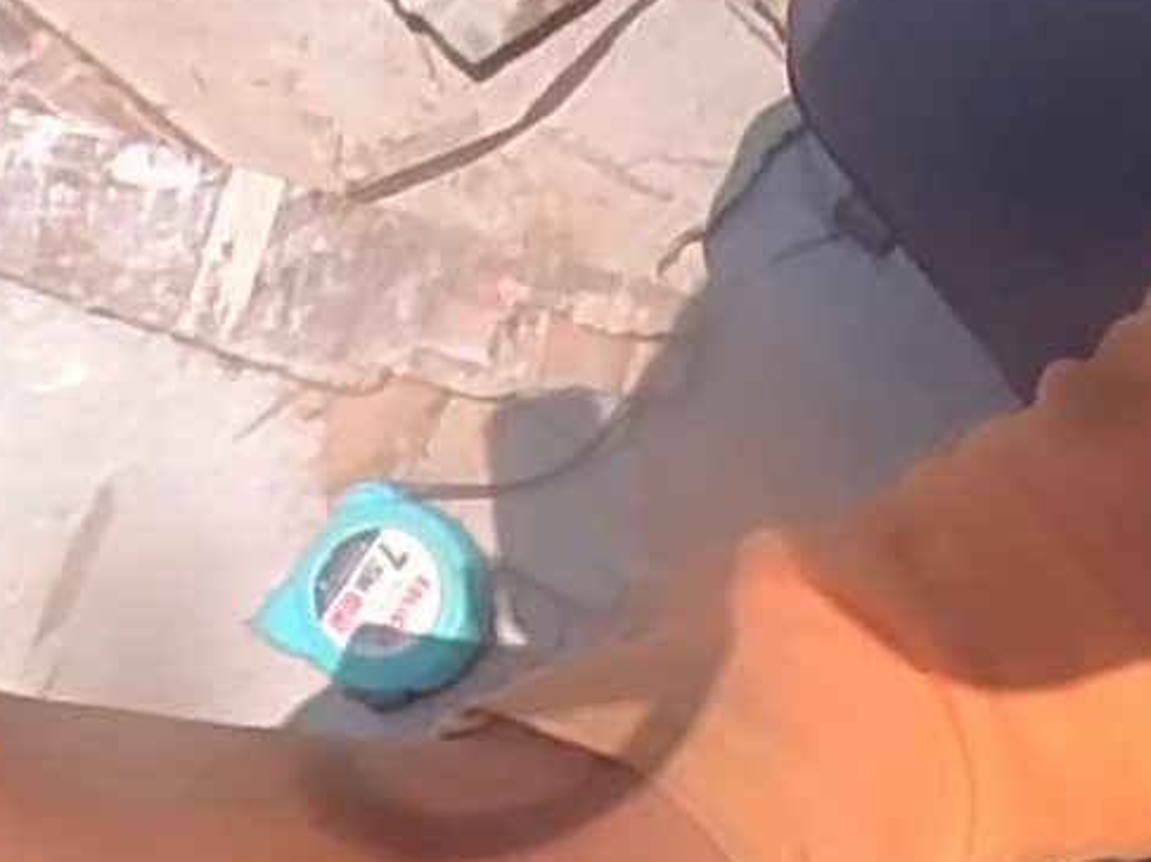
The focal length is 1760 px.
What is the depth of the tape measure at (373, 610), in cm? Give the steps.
Opposite edges: (456, 518), (330, 687)
Physical span ≈ 8.2 cm
Apparent span = √((456 - 330)² + (687 - 518)²) = 211 px
Distance from the camera = focal length · physical span / apparent span = 1760 · 8.2 / 211 = 68.4 cm
